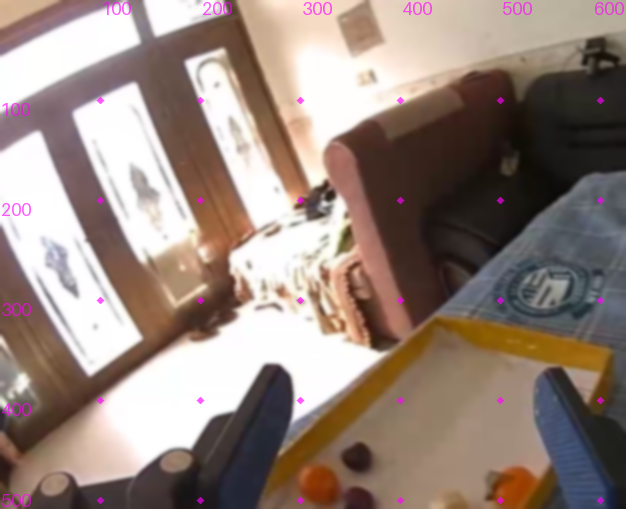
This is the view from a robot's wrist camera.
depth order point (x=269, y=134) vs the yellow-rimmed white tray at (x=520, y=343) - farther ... point (x=269, y=134)
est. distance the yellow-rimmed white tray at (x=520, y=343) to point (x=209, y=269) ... 10 feet
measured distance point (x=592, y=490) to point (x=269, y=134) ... 12 feet
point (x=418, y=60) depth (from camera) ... 7 feet
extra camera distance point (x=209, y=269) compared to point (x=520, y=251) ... 9 feet
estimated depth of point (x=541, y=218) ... 2 feet
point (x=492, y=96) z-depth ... 6 feet
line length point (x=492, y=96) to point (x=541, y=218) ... 4 feet
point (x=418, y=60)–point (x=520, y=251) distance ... 6 feet
